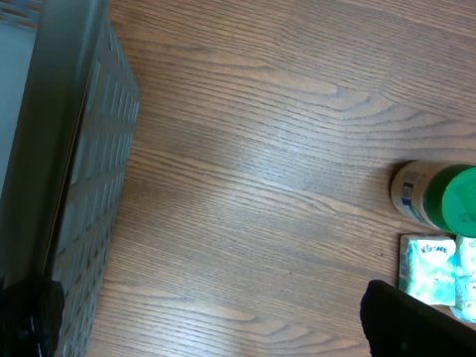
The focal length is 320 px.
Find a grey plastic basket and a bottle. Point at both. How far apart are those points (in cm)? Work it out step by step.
Grey plastic basket: pixel (3, 108), depth ≈ 35.2 cm
Bottle: pixel (455, 196), depth ≈ 28.5 cm
Gap across the image ≈ 45.7 cm
Depth gap = 35.2 - 28.5 = 6.7 cm
Distance = sqrt(gap across the image^2 + depth gap^2) = sqrt(45.7^2 + 6.7^2) = 46.2 cm
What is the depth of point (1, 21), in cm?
33.9
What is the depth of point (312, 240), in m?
0.380
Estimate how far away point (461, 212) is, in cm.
28.7
